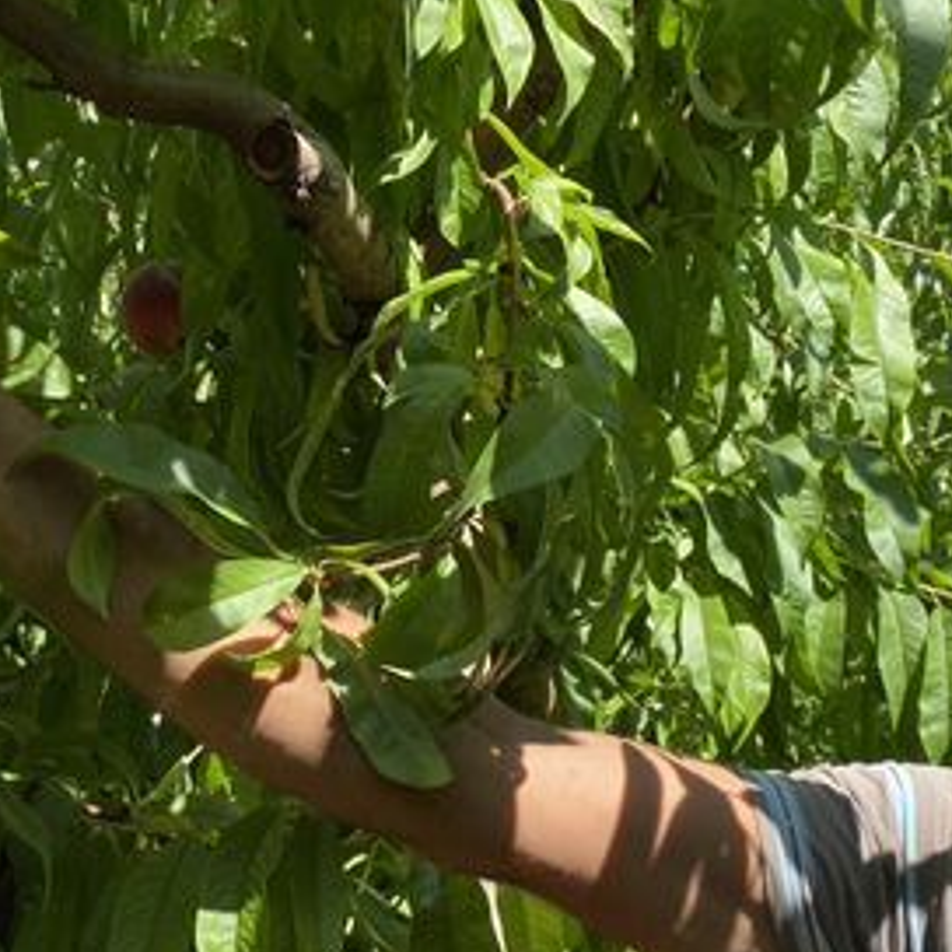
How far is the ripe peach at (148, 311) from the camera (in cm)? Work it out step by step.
Edges: (157, 265), (157, 358)
Real size ≈ 6.3 cm
Apparent size = 358 − 265 = 93 px
Focal length ≈ 2690 px
Depth = focal length × real size / apparent size = 2690 × 6.3 / 93 = 182.2 cm
